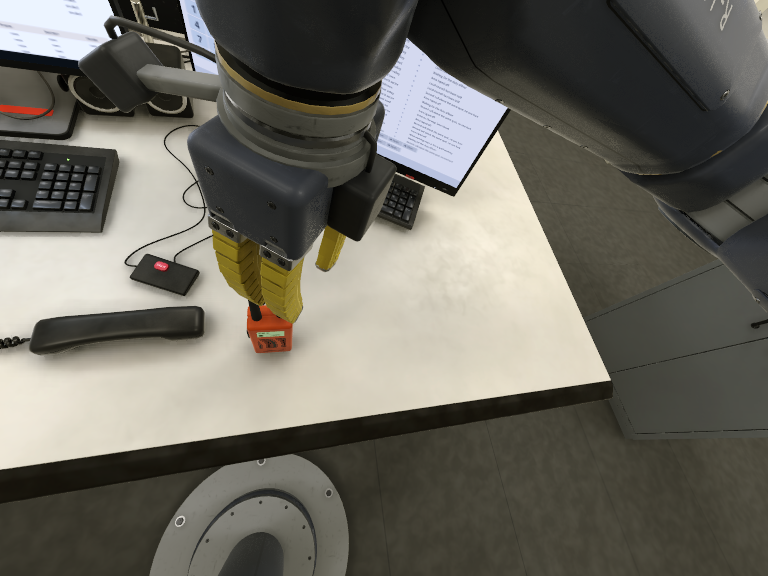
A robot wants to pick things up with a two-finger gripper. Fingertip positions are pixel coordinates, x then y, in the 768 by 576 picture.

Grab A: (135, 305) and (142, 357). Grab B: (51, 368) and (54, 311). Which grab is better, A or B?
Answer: A

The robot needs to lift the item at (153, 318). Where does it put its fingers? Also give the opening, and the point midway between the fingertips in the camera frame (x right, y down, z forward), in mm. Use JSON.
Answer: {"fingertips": [[132, 357], [142, 305]], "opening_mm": 80, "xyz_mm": [-359, 62, 439]}

